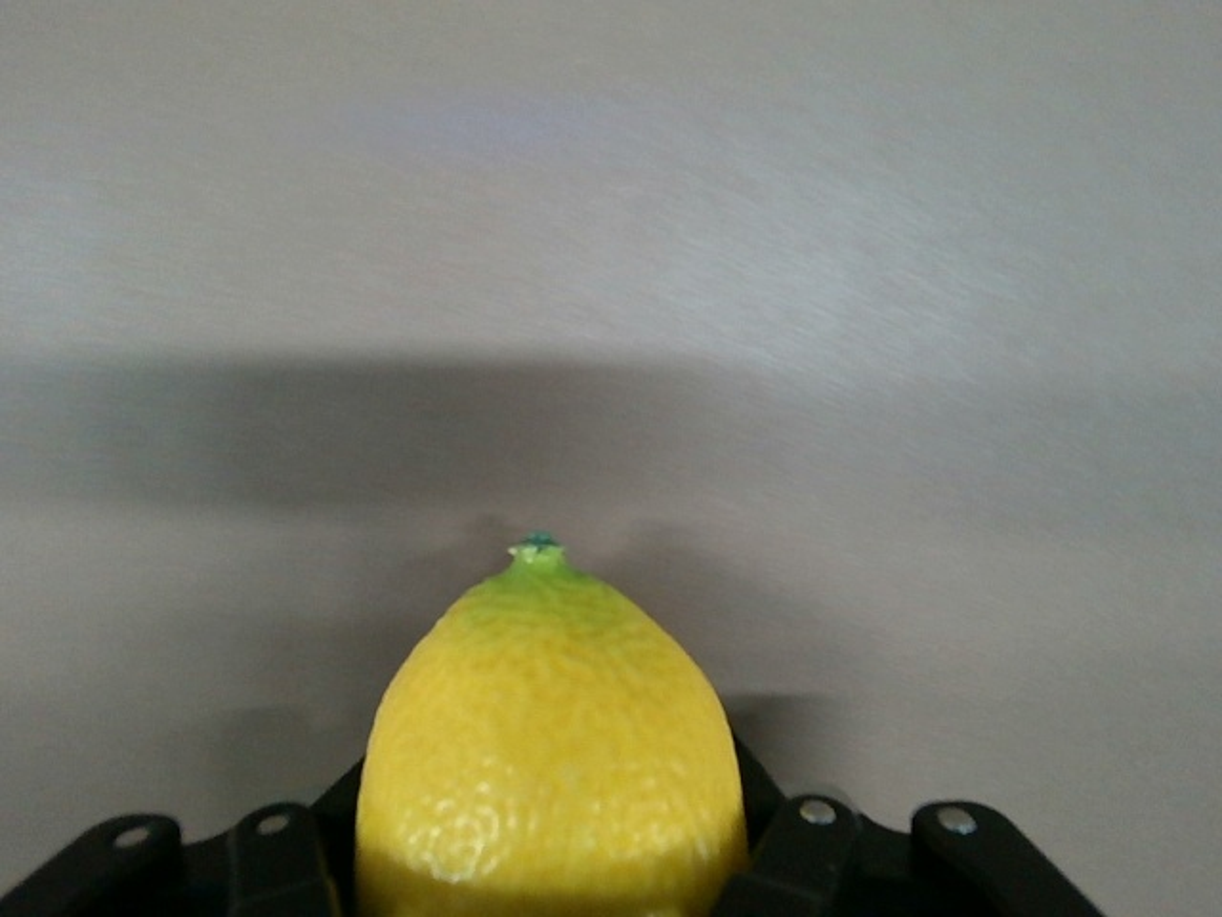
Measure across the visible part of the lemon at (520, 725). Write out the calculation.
Actual size ≈ 5.4 cm
Endpoints: (373, 725), (728, 725)
Apparent size = 728 − 373 = 355 px
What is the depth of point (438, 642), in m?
0.114
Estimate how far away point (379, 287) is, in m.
0.141
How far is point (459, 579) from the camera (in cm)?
14.9
